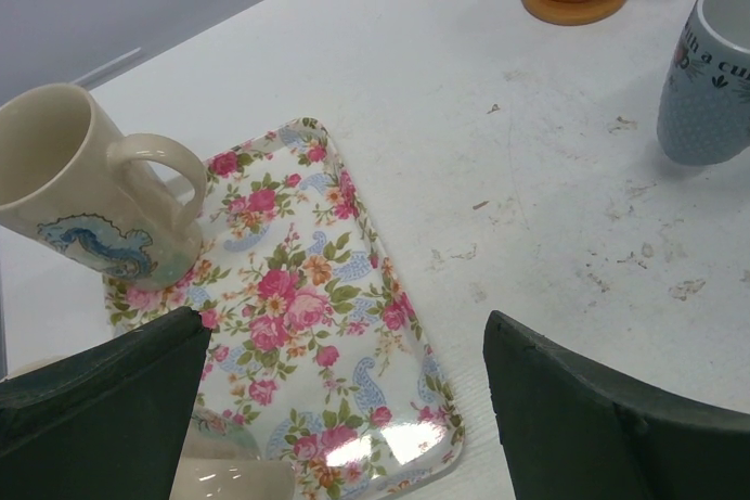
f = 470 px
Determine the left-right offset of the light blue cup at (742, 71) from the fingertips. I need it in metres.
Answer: 0.183 m right, roughly.
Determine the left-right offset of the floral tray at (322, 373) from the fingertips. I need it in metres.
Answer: 0.018 m left, roughly.
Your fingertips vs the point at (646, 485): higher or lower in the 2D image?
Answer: In the 2D image, the fingertips appear higher than the point at (646, 485).
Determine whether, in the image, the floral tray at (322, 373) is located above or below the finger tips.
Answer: The floral tray at (322, 373) appears below the finger tips in the image.
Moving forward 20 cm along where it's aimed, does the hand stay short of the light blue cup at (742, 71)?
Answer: No
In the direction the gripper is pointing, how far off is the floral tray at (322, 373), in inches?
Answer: Something like 2.4 in.
